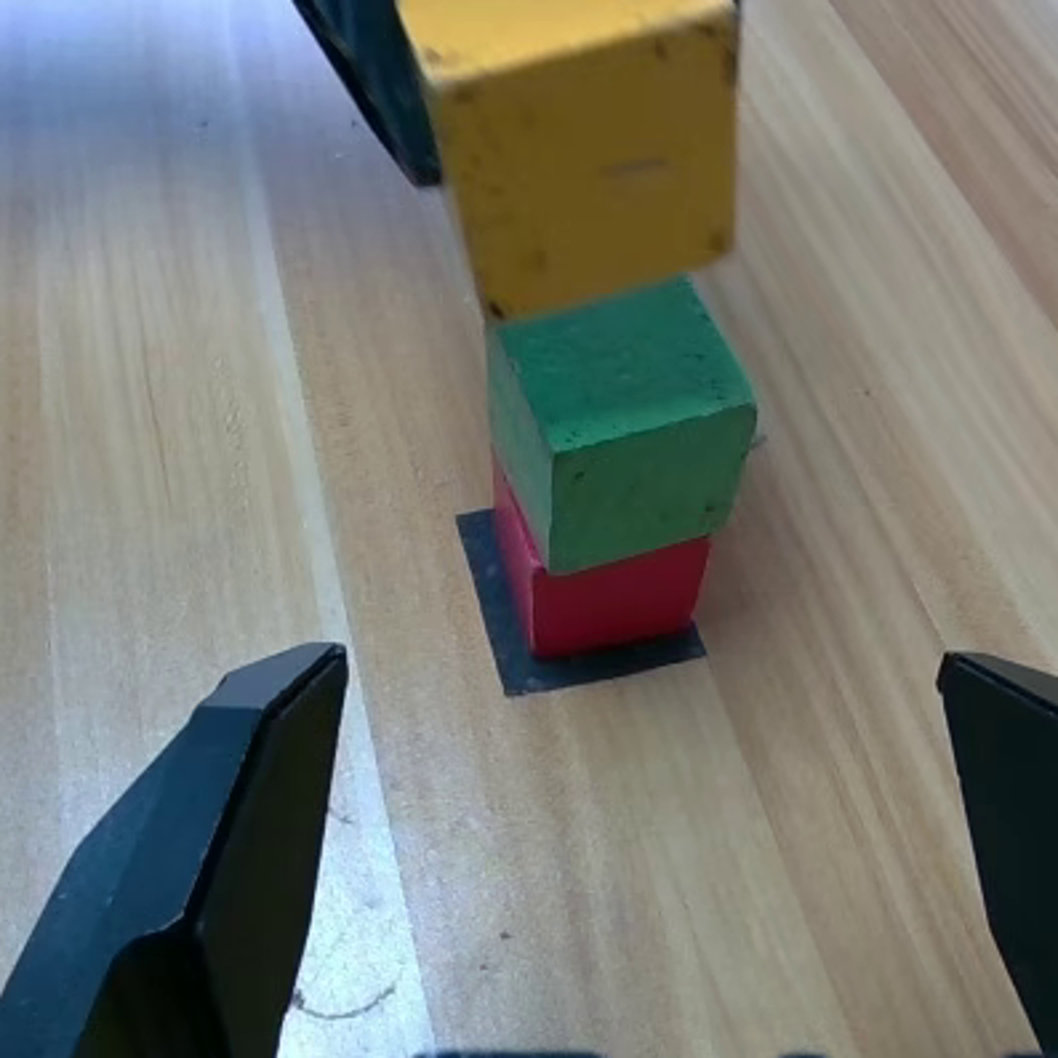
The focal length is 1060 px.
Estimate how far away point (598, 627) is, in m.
0.239
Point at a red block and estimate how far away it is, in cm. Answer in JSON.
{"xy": [627, 600], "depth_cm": 23.3}
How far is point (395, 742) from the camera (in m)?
0.236
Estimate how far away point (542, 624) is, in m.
0.233
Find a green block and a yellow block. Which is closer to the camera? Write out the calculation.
Green block: pixel (619, 401), depth ≈ 18.4 cm
Yellow block: pixel (584, 107), depth ≈ 13.3 cm
Depths: 13.3 < 18.4
Closer to the camera: yellow block
